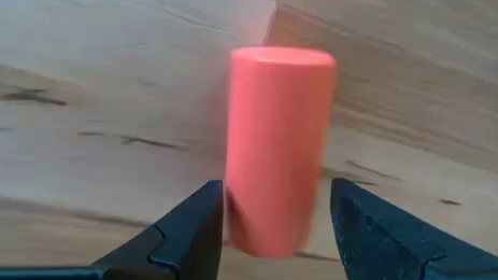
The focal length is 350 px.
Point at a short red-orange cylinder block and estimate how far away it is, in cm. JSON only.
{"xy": [282, 77], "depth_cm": 8.8}
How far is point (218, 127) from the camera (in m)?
0.123
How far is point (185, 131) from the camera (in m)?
0.122
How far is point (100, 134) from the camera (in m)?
0.119
